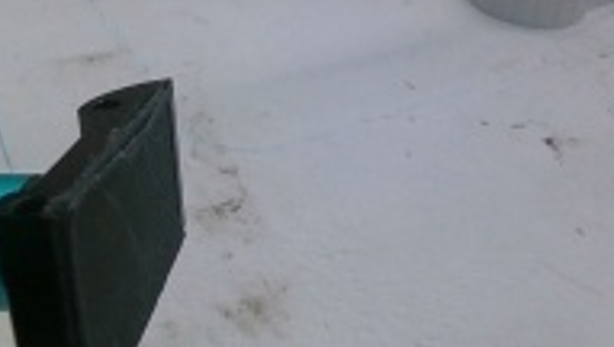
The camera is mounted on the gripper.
Input: I want to know how far the spot at [329, 187] is from the camera. Roughly is fine. Reply in plain English.
Output: Roughly 23 cm from the viewpoint.
Input: Quick one: the spot at [445, 36] or the spot at [210, 107], which is farther out from the camera? Reply in plain English.
Output: The farther one is the spot at [445, 36].
Input: For my depth test, please say which of the spot at [249, 152] and the spot at [589, 17] is the farther object. Reply in plain English.
Output: The spot at [589, 17] is more distant.
